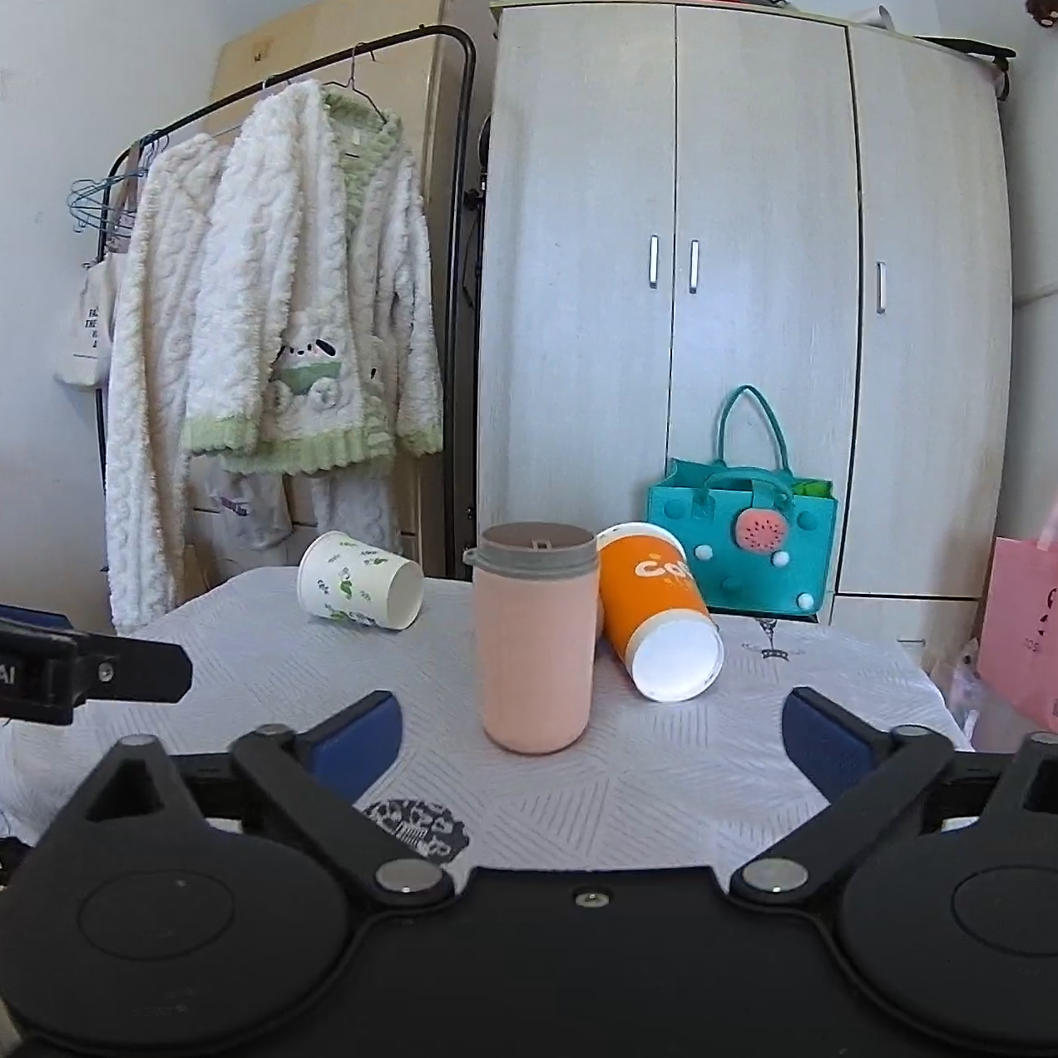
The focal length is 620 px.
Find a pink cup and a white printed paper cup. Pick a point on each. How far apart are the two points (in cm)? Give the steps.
Pink cup: pixel (538, 575), depth ≈ 27.6 cm
White printed paper cup: pixel (358, 582), depth ≈ 42.1 cm
Difference in the image plane ≈ 14.1 cm
Depth difference = 42.1 − 27.6 = 14.5 cm
Distance = √(difference in the image plane² + depth difference²) = √(14.1² + 14.5²) = 20.2 cm
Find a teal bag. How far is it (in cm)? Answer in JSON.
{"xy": [755, 534], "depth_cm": 89.6}
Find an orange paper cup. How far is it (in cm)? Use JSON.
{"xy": [663, 631], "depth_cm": 35.8}
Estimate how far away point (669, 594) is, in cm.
38.2
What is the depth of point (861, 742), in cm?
9.8
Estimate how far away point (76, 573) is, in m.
1.126
